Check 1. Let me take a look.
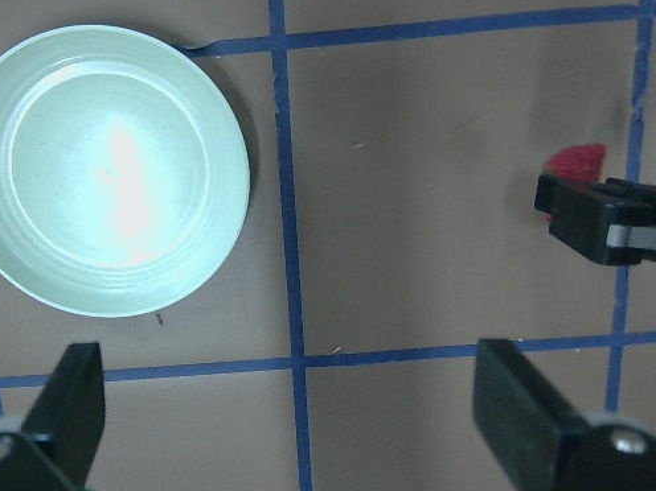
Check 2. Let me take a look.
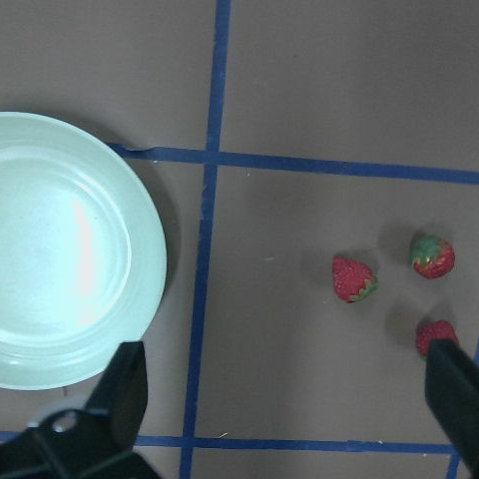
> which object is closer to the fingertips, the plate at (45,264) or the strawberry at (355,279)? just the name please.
strawberry
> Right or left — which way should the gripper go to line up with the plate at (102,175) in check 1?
left
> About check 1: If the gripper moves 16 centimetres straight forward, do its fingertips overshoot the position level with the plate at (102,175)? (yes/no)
no
